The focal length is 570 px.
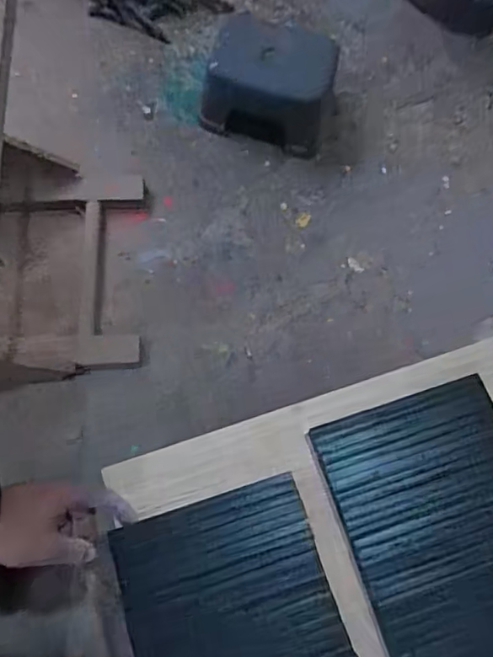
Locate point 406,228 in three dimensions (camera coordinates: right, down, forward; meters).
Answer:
(0.339, -0.212, 1.218)

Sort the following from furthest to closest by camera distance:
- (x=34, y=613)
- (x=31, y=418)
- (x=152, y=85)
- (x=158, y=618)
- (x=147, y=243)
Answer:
(x=152, y=85), (x=147, y=243), (x=31, y=418), (x=34, y=613), (x=158, y=618)

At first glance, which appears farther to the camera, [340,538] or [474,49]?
[474,49]

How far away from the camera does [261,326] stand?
1142 mm

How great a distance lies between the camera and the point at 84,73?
132.5 cm

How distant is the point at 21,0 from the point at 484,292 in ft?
4.318

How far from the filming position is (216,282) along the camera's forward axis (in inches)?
46.82

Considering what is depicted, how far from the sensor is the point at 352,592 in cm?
49.4

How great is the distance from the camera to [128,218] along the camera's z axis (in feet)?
3.939

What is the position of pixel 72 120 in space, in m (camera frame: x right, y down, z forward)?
(-0.392, -0.470, 1.274)

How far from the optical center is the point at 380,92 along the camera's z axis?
1373 millimetres

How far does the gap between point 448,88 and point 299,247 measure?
1.931ft

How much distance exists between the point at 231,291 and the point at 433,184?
510 millimetres

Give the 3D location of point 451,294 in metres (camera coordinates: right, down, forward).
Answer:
(0.418, -0.070, 1.173)

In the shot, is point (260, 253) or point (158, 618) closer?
point (158, 618)

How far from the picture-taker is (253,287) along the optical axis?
1183mm

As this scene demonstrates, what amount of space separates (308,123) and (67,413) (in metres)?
0.801

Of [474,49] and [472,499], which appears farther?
[474,49]

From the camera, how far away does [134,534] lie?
0.501 m

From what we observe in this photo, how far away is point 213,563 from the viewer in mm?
497

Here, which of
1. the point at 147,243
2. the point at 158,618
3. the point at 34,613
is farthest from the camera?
the point at 147,243

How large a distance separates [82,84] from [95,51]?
115 mm

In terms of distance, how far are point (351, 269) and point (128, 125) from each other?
603mm
